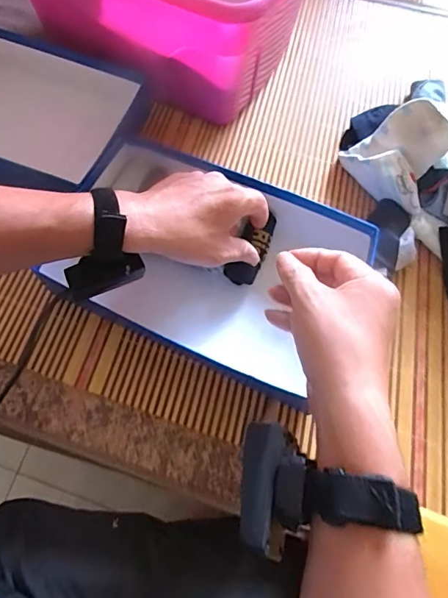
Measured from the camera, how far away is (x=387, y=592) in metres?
0.263

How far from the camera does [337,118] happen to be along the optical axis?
0.607 meters

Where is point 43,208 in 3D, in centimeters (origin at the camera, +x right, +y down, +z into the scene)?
(-14.5, -7.5, 34.3)

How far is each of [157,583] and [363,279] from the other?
1.091ft

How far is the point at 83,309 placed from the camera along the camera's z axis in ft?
1.660

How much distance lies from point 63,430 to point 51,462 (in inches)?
21.34

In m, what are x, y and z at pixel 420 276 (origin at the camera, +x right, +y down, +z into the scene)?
(0.226, -0.035, 0.545)

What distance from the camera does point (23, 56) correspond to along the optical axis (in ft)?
1.889

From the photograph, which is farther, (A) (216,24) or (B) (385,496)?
(A) (216,24)

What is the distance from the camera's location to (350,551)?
279 mm

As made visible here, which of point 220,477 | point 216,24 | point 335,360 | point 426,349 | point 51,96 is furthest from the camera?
point 51,96

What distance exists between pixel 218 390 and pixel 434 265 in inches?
11.54

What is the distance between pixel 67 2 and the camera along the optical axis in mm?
494

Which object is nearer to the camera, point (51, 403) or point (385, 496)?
point (385, 496)

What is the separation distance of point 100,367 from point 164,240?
17.7cm

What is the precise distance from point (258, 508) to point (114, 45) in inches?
21.09

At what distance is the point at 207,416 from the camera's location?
1.568 ft

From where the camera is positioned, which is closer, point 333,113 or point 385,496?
point 385,496

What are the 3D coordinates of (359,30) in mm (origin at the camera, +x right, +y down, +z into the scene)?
(216, -430, 654)

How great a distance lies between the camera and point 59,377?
0.481 metres

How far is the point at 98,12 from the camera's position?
0.473 m

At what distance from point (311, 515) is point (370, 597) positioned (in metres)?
0.048

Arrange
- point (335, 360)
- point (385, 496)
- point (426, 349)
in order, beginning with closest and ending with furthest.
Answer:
1. point (385, 496)
2. point (335, 360)
3. point (426, 349)
